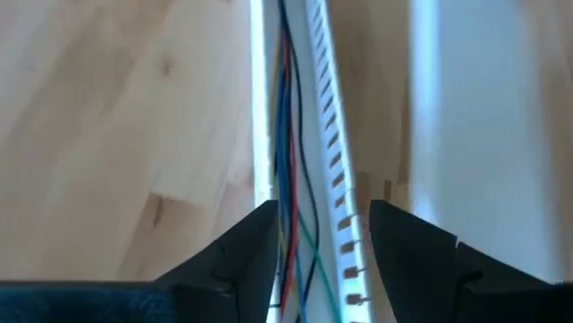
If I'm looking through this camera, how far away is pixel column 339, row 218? ~22.0 cm
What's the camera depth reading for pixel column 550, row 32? ~36.1 cm
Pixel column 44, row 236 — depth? ~18.5 cm
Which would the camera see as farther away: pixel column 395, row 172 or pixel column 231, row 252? Pixel column 395, row 172
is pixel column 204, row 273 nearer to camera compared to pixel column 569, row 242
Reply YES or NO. YES
